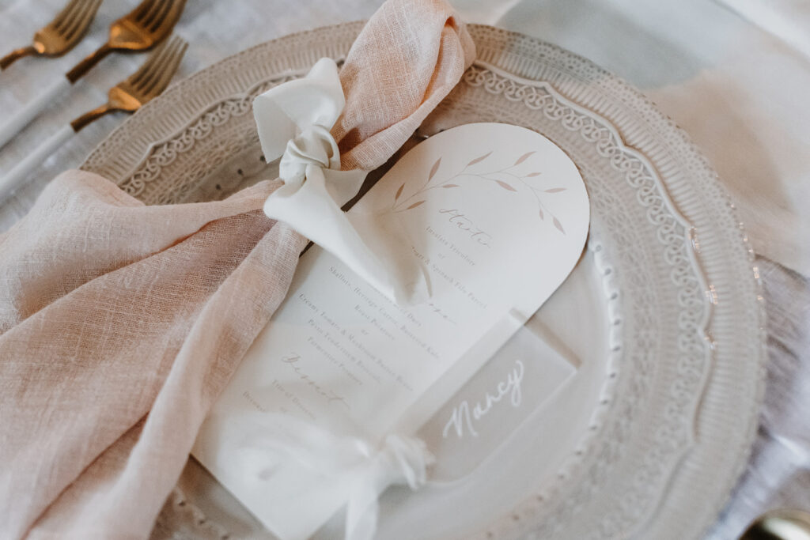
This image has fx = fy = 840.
Would the knotted silk ribbon near column 329, row 184 go between two walls 2 cm apart? Yes or no?
no
